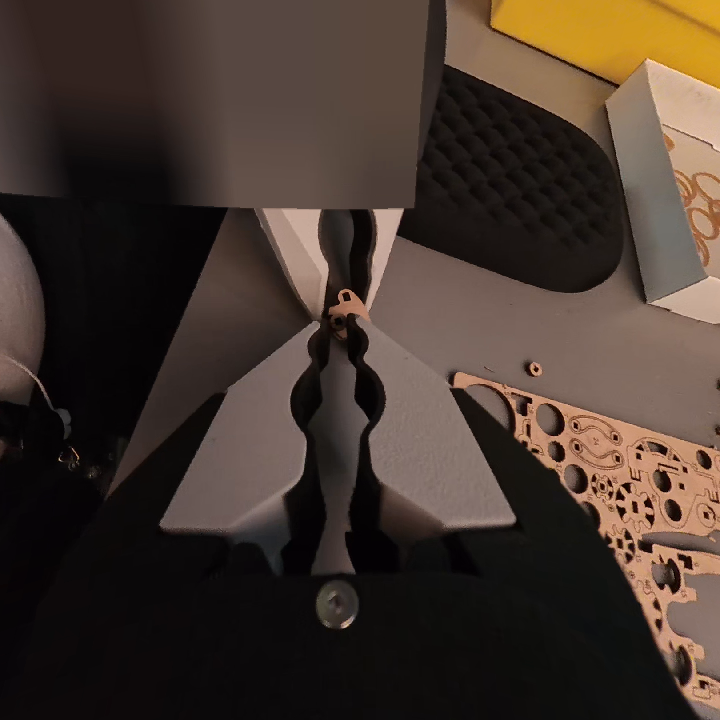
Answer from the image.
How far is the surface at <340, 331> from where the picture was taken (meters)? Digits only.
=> 0.160
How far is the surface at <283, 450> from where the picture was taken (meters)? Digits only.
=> 0.078
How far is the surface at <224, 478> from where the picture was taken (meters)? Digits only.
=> 0.072
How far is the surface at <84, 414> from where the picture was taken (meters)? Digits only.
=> 0.243
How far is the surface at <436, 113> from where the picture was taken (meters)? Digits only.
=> 0.206
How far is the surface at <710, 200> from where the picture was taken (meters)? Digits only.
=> 0.293
